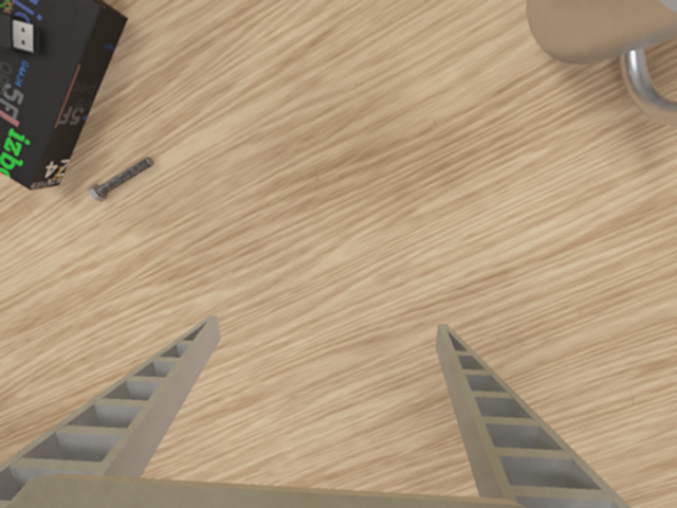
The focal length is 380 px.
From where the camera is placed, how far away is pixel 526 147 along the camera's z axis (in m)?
0.213

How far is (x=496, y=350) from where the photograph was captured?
253 mm

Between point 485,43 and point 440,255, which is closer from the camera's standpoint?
point 485,43

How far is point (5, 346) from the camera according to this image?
0.895 feet

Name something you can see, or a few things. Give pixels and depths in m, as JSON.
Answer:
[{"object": "box", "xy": [53, 85], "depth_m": 0.194}, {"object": "plug", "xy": [18, 34], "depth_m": 0.182}, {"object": "bolt", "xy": [120, 179], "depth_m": 0.224}]

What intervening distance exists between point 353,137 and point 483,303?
0.439 ft

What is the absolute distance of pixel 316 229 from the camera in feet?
0.768

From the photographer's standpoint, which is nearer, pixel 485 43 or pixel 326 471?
pixel 485 43

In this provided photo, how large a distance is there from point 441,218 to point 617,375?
165mm

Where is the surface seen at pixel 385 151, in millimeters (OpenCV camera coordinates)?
(27, -59, 218)

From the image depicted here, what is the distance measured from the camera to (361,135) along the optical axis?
0.708 ft

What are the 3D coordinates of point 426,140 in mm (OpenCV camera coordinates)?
(51, -65, 215)

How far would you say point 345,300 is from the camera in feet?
0.812

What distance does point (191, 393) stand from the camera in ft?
0.908

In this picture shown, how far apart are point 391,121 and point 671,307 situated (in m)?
0.212

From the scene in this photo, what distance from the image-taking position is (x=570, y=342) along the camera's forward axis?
0.814 ft

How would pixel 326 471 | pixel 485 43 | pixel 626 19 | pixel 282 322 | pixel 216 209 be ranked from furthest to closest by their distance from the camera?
pixel 326 471 > pixel 282 322 > pixel 216 209 > pixel 485 43 > pixel 626 19

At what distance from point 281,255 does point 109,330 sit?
0.452 feet
